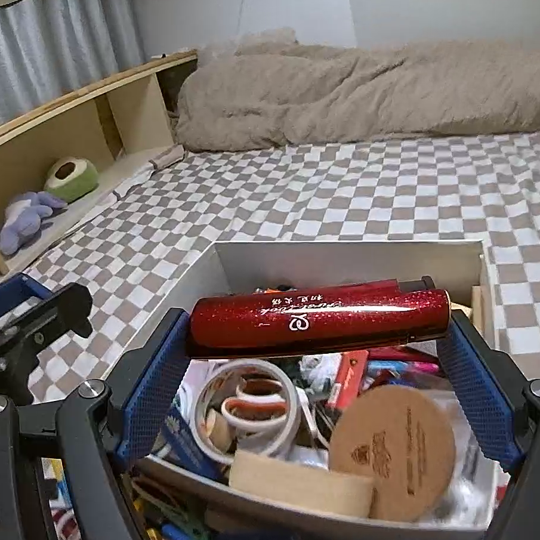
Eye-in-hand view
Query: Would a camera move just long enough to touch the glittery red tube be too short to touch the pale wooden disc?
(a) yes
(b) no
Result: (a) yes
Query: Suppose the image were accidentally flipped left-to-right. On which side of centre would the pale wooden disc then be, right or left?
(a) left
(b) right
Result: (a) left
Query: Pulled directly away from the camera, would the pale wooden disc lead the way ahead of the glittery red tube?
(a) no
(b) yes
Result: (b) yes
